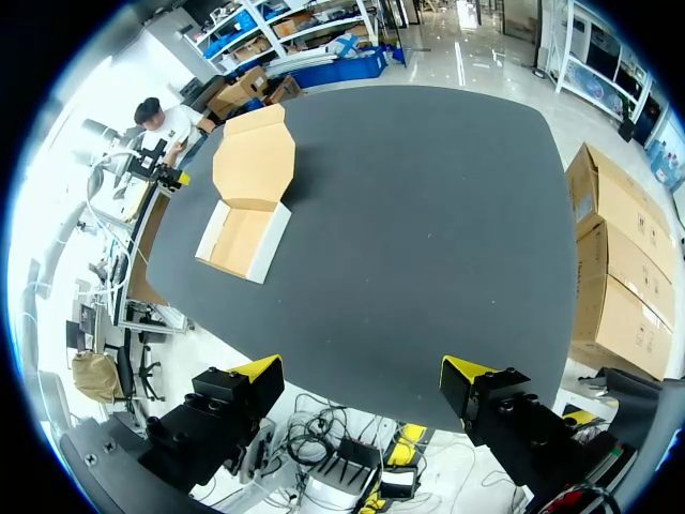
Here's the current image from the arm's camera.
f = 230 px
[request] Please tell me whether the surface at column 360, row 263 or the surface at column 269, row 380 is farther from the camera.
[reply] Looks like the surface at column 360, row 263.
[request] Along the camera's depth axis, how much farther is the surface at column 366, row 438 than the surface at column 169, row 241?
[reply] Around 27.4 cm deeper.
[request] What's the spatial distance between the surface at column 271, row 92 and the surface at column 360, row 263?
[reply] Just about 222.1 cm.
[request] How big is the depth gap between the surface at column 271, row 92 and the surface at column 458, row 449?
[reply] Around 74.9 cm, I think.
